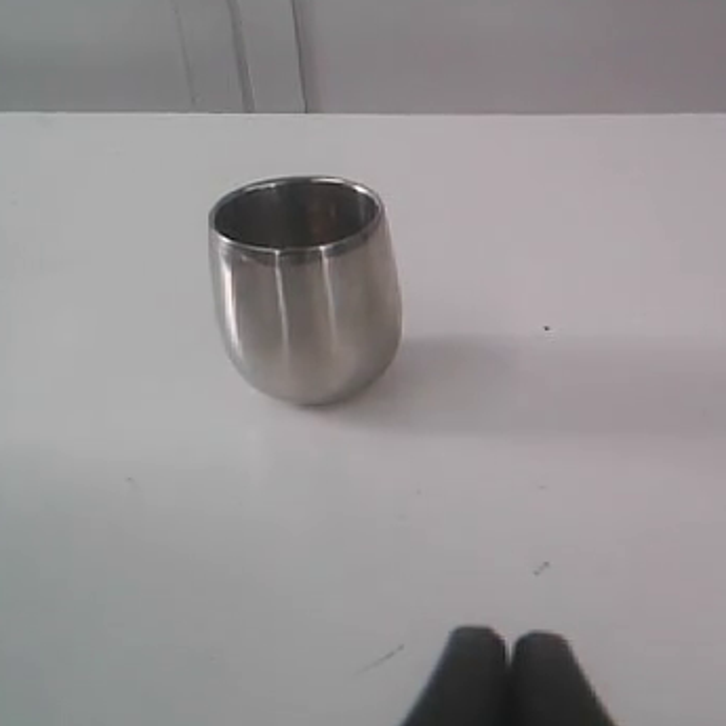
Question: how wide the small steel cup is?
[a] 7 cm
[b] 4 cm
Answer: [a] 7 cm

